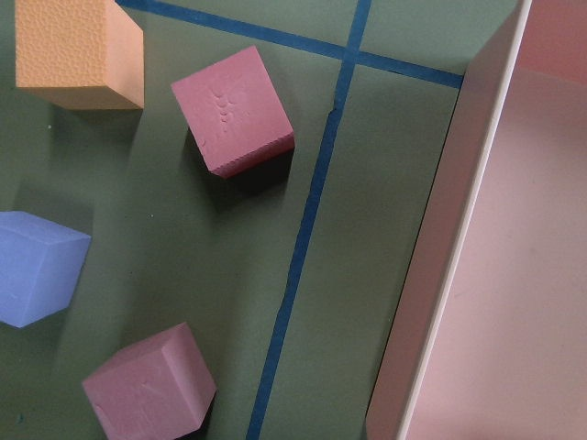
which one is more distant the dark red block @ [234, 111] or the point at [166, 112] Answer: the point at [166, 112]
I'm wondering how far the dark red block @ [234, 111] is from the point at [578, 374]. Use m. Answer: 0.333 meters
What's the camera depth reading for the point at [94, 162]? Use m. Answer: 0.336 meters
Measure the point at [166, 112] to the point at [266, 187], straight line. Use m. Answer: 0.099 meters
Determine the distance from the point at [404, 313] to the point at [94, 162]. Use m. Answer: 0.265 meters
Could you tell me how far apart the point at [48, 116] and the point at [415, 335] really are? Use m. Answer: 0.320 meters
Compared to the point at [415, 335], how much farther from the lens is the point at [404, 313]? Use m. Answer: 0.047 meters
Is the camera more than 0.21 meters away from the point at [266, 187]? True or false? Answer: true
